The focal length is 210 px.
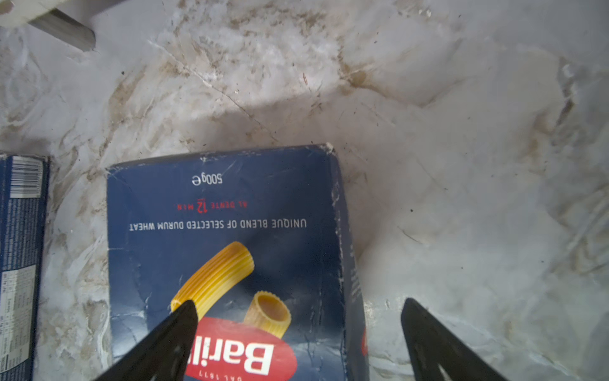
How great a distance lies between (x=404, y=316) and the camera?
0.309 feet

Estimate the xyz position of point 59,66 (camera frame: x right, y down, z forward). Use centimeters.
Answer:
(-26.9, -12.8, 23.8)

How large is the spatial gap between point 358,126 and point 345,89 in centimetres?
3.0

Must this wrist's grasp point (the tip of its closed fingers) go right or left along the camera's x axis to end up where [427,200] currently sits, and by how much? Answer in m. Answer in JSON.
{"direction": "right", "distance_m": 0.092}

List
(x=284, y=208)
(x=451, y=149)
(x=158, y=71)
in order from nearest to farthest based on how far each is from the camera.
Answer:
1. (x=284, y=208)
2. (x=451, y=149)
3. (x=158, y=71)

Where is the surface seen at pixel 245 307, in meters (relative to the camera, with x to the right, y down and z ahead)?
(-0.028, 0.057, 0.110)

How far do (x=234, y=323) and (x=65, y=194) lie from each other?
25.9 cm

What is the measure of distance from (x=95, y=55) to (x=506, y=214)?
39.5 centimetres

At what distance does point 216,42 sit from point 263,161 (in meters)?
0.154

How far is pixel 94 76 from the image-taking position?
0.742 ft

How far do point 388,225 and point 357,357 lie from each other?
0.085 m

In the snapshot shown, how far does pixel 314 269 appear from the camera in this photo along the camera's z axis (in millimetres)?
102

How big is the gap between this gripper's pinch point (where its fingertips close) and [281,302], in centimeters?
1.5

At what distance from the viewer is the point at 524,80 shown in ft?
0.470

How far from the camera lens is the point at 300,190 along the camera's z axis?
10.2 centimetres

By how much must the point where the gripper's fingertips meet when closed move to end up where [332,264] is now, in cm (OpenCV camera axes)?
(1.5, -1.8, 0.5)

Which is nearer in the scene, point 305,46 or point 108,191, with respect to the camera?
point 108,191

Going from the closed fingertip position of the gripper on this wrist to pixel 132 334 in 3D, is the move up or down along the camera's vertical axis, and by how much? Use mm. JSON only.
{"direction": "down", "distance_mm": 29}

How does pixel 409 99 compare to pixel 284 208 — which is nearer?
pixel 284 208

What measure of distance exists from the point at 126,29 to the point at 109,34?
0.022 m

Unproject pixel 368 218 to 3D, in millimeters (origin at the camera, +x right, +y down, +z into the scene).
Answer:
(53, 21, 164)

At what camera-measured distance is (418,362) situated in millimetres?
84

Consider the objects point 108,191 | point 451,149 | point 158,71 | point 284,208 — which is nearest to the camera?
point 284,208

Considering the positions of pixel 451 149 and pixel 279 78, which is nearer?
pixel 451 149

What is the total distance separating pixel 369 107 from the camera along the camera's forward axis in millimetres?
165

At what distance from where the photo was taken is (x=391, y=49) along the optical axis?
0.161 metres

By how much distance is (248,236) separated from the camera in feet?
0.358
